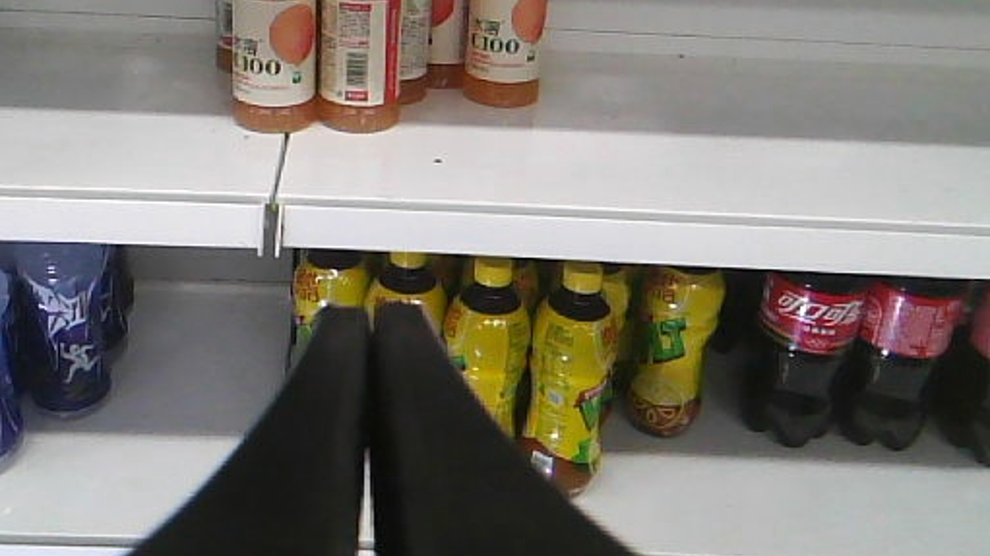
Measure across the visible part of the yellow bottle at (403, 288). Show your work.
Physical span ≈ 5.9 cm
Edge pixels: (374, 281), (445, 298)
Span in pixels = sqrt((445 - 374)^2 + (298 - 281)^2) = 73 px
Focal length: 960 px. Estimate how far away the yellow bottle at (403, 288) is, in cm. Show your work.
Distance from the camera = focal length * physical span / span in pixels = 960 * 5.9 / 73 = 77.6 cm
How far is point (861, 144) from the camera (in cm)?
74.7
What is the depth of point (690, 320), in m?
0.817
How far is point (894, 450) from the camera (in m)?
0.860
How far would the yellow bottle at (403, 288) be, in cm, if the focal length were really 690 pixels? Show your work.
Distance from the camera = focal length * physical span / span in pixels = 690 * 5.9 / 73 = 55.8 cm
